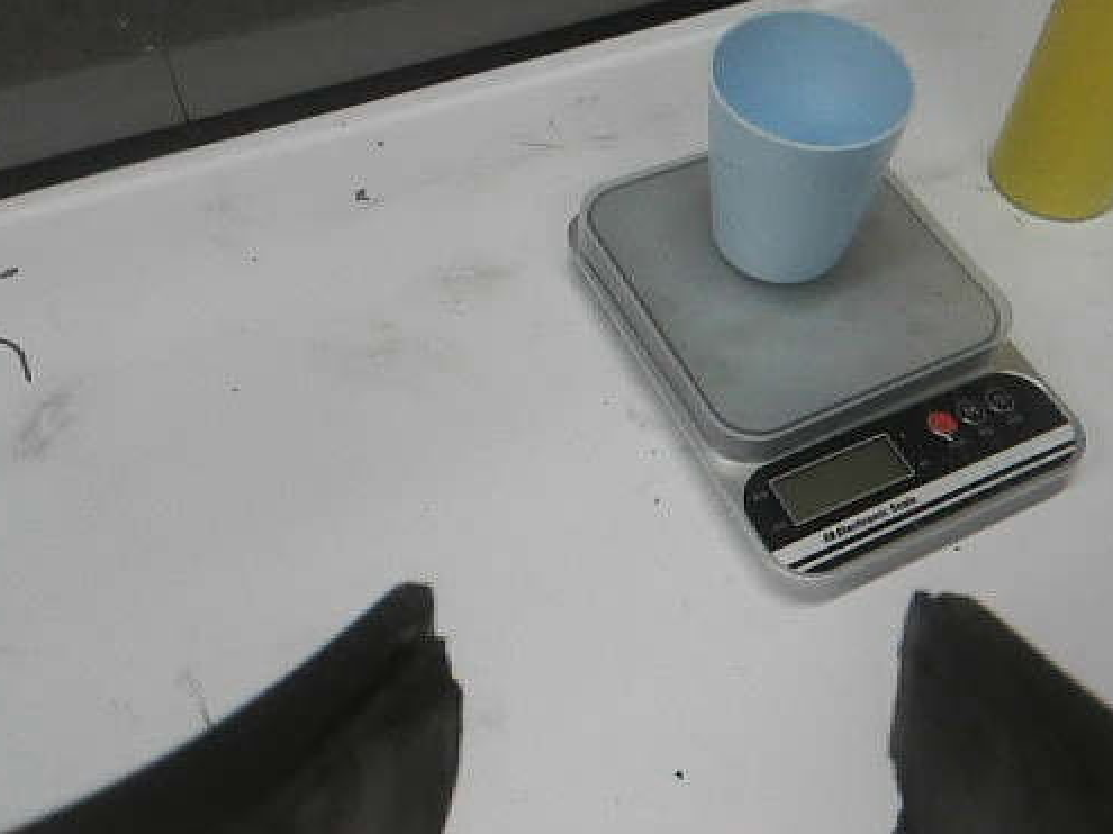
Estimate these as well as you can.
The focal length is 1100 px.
Input: Pulling the cup toward the side edge of the photo it's farthest from: left or right?
Output: left
Input: With pixel columns counted from the left edge, is the centre column minus the cup's column positive or negative?
Output: negative
